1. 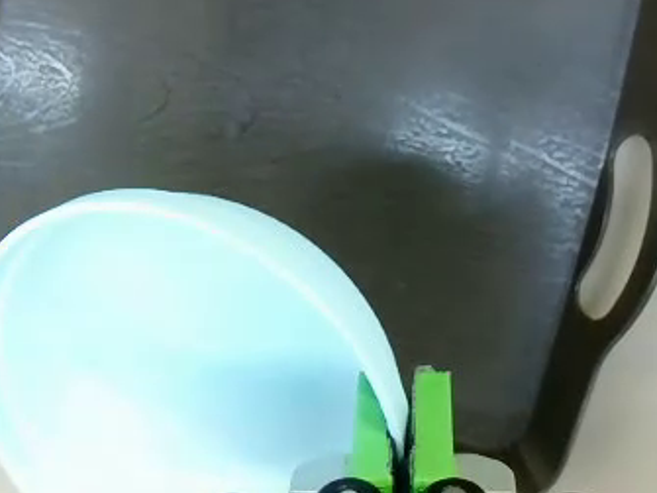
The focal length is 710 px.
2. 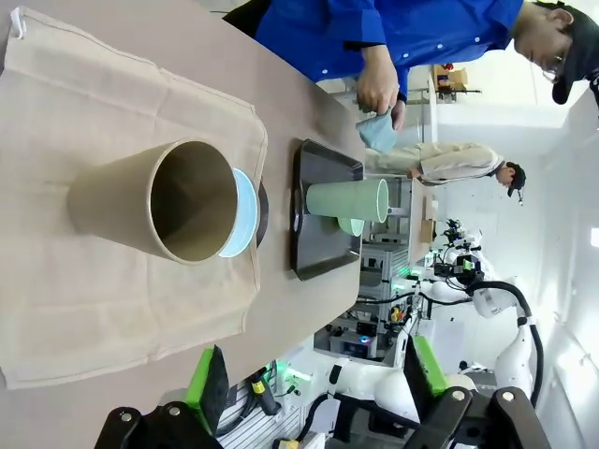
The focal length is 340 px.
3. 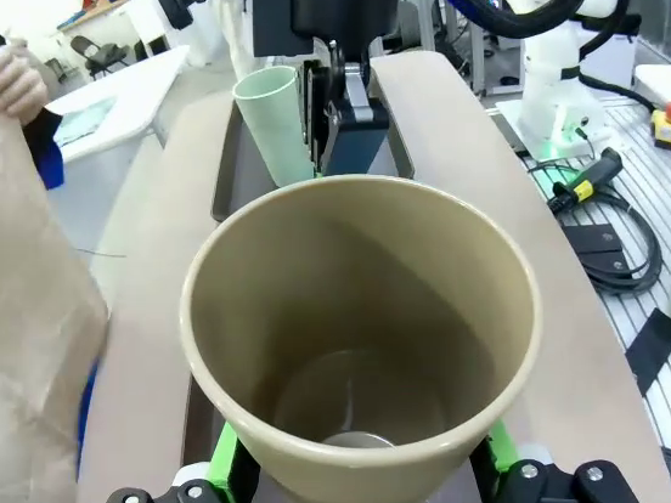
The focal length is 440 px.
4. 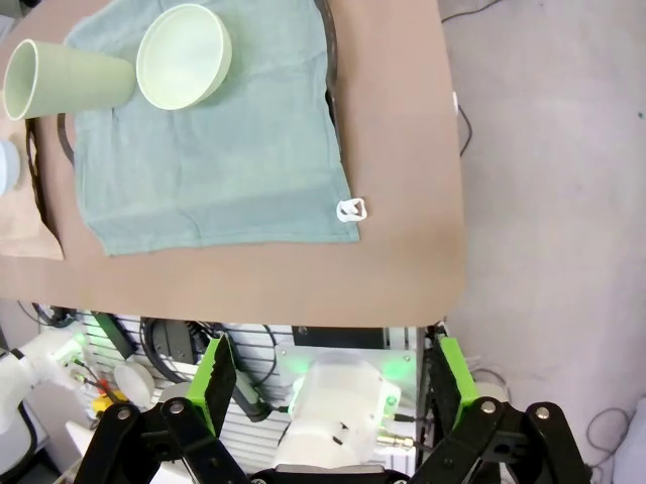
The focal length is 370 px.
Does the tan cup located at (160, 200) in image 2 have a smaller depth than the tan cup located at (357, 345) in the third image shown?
No.
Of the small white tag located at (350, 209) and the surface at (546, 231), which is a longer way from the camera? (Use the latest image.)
The surface at (546, 231).
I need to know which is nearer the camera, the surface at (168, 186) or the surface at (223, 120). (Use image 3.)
The surface at (168, 186).
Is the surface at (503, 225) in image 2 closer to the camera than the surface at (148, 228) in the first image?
No.
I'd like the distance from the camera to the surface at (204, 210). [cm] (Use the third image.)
65 cm.
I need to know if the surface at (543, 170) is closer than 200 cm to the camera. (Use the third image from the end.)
No.
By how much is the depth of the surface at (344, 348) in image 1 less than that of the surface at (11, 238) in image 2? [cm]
7 cm.
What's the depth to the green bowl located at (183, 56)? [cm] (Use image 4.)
34 cm.
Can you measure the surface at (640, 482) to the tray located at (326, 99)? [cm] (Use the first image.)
25 cm.
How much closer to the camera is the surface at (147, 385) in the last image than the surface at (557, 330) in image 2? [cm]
231 cm.
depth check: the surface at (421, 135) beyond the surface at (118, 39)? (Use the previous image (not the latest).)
No.
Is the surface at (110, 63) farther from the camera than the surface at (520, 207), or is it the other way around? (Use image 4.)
The surface at (520, 207).
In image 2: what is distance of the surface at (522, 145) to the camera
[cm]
369 cm.
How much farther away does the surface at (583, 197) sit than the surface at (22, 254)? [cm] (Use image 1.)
16 cm.
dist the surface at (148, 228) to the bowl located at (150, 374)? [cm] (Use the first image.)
4 cm.
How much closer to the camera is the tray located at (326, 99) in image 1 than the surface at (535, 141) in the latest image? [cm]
74 cm.
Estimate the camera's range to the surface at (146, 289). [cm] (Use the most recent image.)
49 cm.
